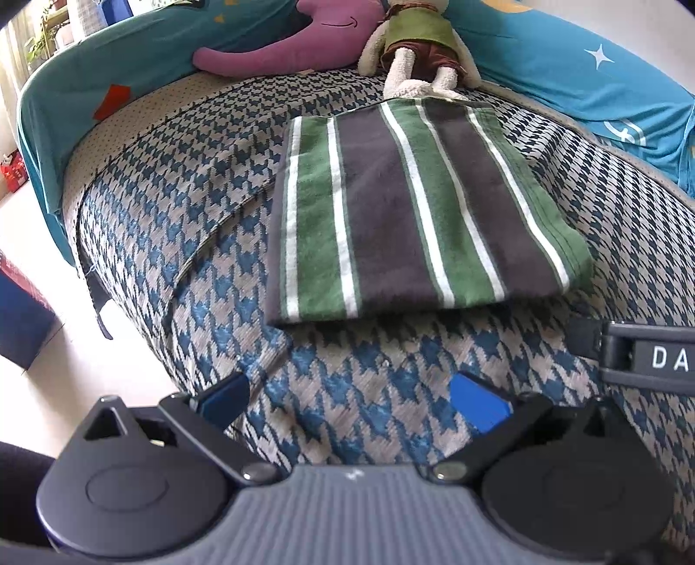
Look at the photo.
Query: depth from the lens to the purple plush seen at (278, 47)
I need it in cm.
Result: 34.5 centimetres
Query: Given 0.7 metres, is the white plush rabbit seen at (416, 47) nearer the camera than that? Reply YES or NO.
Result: YES
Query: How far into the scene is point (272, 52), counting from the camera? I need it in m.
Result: 0.346 metres
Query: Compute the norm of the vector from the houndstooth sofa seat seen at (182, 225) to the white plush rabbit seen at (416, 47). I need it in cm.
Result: 35.4 centimetres
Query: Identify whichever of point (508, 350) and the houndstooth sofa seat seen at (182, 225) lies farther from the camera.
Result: The houndstooth sofa seat seen at (182, 225)
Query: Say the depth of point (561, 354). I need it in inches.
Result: 6.0 inches
